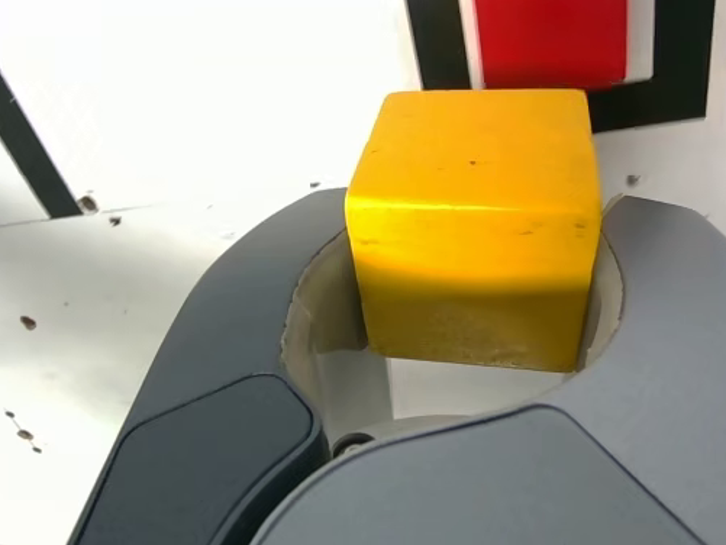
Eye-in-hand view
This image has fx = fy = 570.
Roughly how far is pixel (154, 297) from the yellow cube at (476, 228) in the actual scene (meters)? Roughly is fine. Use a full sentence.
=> The 3D distance between pixel (154, 297) and the yellow cube at (476, 228) comes to 0.24 m.
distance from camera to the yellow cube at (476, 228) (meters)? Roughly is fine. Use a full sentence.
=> Looking through the camera, the yellow cube at (476, 228) is about 0.09 m away.
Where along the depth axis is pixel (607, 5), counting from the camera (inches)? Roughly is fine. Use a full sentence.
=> Pixel (607, 5) lies at roughly 7 in from the camera.
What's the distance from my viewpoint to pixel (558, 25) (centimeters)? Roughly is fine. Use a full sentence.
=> Pixel (558, 25) lies at roughly 17 cm from the camera.
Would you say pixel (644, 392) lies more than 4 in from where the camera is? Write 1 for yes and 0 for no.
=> 0
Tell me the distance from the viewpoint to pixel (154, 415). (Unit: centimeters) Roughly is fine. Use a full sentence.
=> Seen from the camera, pixel (154, 415) lies at a depth of 7 cm.
